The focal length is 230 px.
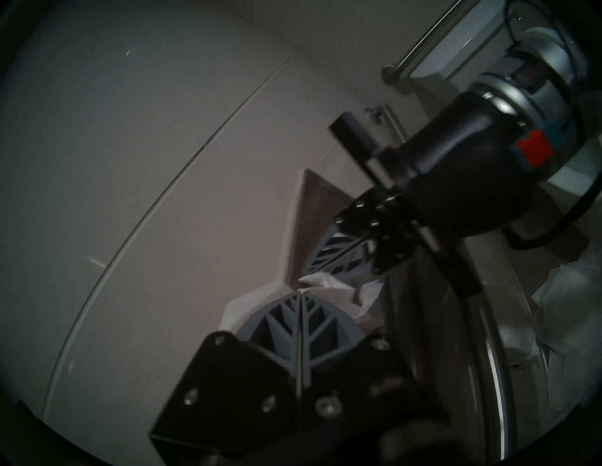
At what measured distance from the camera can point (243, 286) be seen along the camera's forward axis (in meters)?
0.17

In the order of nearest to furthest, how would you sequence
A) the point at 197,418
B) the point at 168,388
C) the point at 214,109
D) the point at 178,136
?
the point at 197,418, the point at 168,388, the point at 178,136, the point at 214,109

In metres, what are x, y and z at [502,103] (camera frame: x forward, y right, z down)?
(0.090, 0.100, -0.065)

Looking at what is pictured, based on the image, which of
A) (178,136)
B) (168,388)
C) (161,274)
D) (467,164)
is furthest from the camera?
(178,136)

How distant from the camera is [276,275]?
197 millimetres

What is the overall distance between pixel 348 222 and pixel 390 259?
36 mm

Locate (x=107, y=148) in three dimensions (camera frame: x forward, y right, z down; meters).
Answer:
(0.167, -0.164, -0.073)

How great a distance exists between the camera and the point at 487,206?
7.0 cm

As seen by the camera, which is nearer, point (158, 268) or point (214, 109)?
point (158, 268)

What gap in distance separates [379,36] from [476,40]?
374mm

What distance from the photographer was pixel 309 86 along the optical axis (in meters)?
0.58

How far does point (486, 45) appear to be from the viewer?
551mm

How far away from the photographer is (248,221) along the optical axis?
0.21m

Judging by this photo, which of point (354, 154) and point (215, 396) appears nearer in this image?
point (215, 396)

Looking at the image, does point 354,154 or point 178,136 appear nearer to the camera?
point 354,154

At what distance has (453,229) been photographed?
0.272 feet

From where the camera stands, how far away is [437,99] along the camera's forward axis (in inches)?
36.20

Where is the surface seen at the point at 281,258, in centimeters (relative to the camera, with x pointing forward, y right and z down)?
(21.0, -1.7, 2.3)

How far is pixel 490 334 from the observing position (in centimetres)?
22.8

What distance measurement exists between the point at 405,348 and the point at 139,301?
0.25 m

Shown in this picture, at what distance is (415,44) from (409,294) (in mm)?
981

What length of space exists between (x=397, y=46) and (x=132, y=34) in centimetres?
94.0

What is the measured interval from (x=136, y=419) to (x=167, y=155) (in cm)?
20.4
